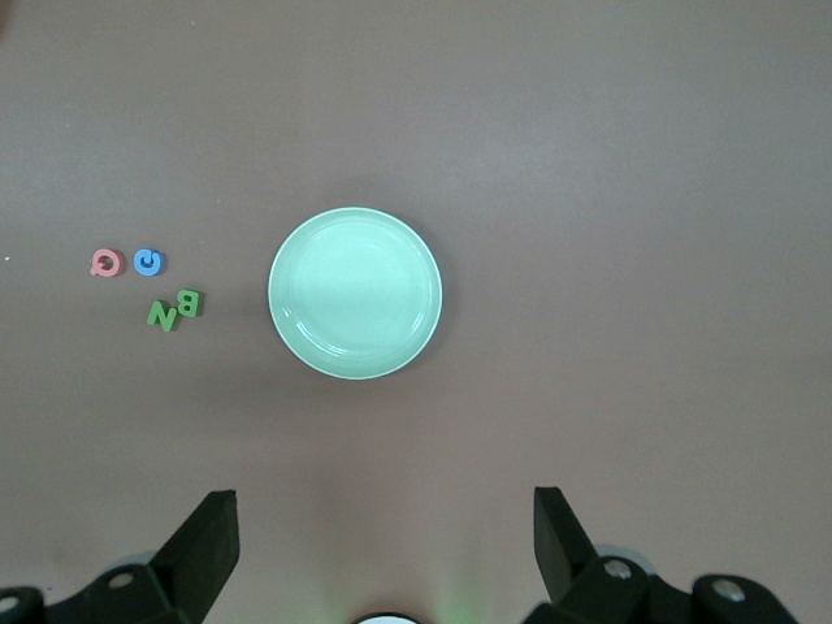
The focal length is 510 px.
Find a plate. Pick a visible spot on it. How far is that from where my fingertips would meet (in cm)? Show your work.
Where the fingertips would meet: at (385, 497), depth ≈ 16.4 cm
Plate: at (354, 280), depth ≈ 59.2 cm
Ahead = object depth - fingertip depth = 59.2 - 16.4 = 42.8 cm
Right of the fingertips ≈ -6.5 cm
Down from the fingertips ≈ -10.0 cm
Straight-line distance = √(ahead² + right² + down²) = √(42.8² + (-6.5)² + (-10.0)²) = 44.4 cm
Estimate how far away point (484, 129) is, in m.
0.564
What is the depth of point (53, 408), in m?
0.629
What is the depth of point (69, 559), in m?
0.667
